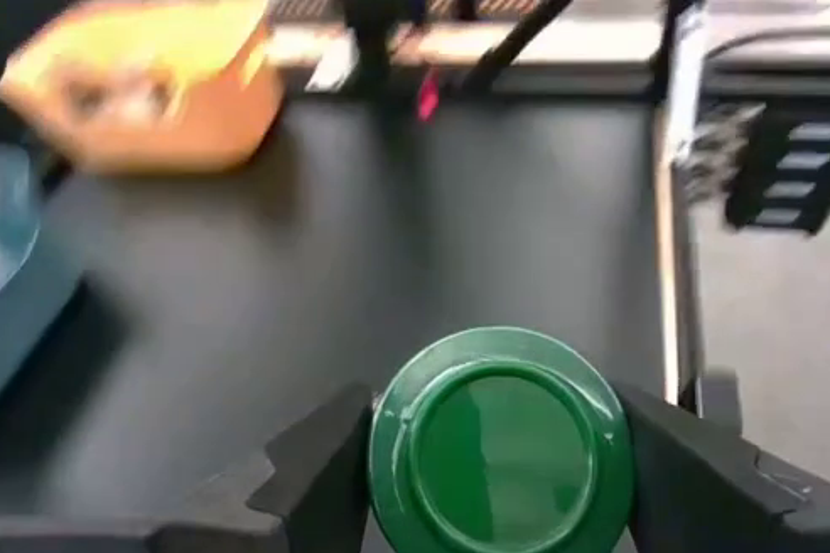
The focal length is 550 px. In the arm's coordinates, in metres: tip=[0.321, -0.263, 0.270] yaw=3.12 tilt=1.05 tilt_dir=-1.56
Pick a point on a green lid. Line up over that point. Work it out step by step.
Green lid: at (498, 456)
Going straight down, the gripper lands at: (493, 404)
Error right in the picture ≈ -0.001 m
Error up in the picture ≈ -0.017 m
Picture right, in the arm's axes = (cos(yaw), sin(yaw)) = (cos(3.12), sin(3.12)) = (-1.000, 0.022)
Picture up, in the arm's axes = (-sin(yaw), cos(yaw)) = (-0.022, -1.000)
Move = error right × picture right + error up × picture up = -0.001 × (-1.000, 0.022) + (-0.017) × (-0.022, -1.000) = (0.001, 0.017) m
Target = tip + move = (0.321, -0.263) + (0.001, 0.017) = (0.322, -0.246) m
Length of the move = √(0.001² + 0.017²) = 0.017 m
Already lined up (within 0.02 m)? 0.017 < 0.02, so yes
